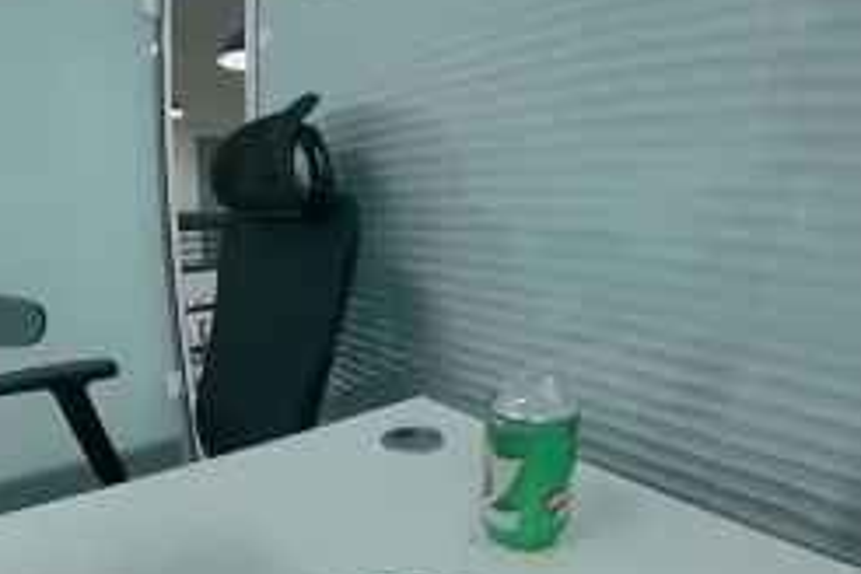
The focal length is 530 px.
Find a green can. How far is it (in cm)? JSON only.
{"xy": [530, 467], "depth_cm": 33.3}
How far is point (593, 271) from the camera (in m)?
0.514
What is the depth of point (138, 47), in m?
1.599
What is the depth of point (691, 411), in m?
0.452
